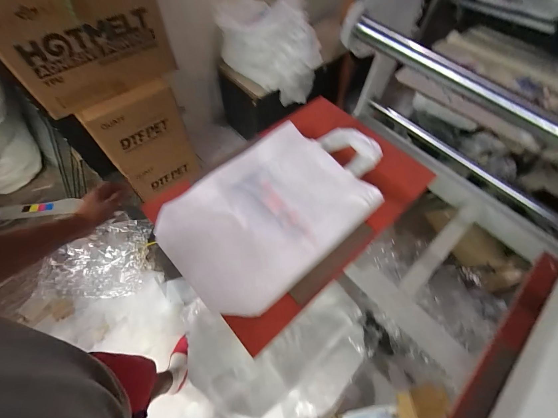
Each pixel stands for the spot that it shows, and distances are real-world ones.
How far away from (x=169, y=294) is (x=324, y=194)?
1089mm

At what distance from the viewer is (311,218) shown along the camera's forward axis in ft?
1.816

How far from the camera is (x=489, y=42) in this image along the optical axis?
1093 millimetres

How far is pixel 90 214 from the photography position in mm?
509

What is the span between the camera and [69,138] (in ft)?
4.167

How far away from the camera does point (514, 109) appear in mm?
395

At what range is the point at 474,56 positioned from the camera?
115.4 cm

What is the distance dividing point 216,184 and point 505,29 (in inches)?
52.54

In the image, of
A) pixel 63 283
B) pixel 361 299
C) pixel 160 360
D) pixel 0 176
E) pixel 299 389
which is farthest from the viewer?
pixel 0 176

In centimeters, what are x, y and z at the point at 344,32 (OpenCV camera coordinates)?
(13.1, -35.7, 51.6)

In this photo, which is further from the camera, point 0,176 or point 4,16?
point 0,176

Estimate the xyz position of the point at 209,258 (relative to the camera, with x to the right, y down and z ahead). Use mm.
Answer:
(-131, 93, 487)

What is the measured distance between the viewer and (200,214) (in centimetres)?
53.6

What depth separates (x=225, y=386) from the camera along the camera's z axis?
2.139 feet

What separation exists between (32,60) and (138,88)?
0.322 meters

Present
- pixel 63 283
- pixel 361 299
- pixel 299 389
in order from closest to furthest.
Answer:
1. pixel 299 389
2. pixel 361 299
3. pixel 63 283

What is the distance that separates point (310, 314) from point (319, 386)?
0.600ft

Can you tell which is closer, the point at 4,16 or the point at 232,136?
the point at 4,16

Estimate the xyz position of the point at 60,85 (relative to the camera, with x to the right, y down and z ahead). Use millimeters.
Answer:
(-755, -427, 885)

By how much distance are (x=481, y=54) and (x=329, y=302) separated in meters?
1.282

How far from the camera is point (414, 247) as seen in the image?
977mm

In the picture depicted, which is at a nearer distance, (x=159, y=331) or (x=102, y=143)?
(x=102, y=143)

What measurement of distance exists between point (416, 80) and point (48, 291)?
188.5 centimetres
